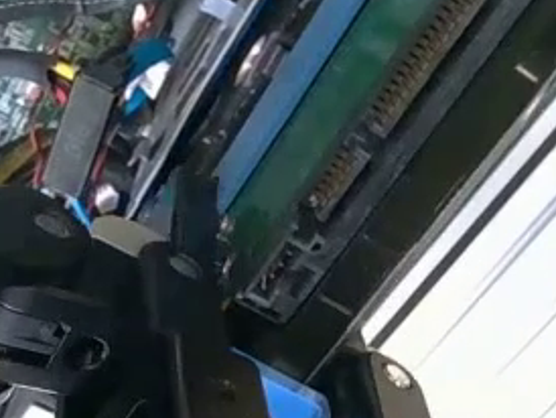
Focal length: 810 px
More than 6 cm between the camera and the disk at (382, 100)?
yes

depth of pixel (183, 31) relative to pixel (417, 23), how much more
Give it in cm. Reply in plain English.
Around 13.2 cm, I think.

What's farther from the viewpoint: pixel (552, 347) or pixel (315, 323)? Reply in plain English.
Pixel (552, 347) lies farther out.

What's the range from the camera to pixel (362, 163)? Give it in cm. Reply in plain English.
Maybe 13.1 cm.

